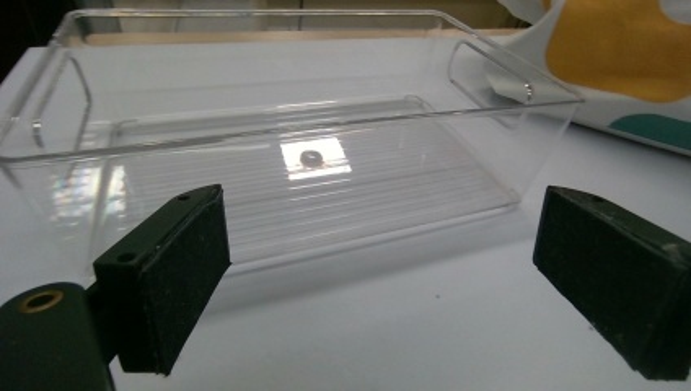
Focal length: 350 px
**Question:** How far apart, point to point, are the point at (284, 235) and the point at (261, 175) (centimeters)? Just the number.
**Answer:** 5.6

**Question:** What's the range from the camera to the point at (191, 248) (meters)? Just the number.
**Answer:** 0.078

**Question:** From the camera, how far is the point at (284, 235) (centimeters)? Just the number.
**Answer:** 20.0

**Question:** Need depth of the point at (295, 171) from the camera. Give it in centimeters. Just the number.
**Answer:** 24.3

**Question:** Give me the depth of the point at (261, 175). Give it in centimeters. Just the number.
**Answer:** 23.6

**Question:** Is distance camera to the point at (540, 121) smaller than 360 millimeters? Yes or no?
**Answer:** Yes.

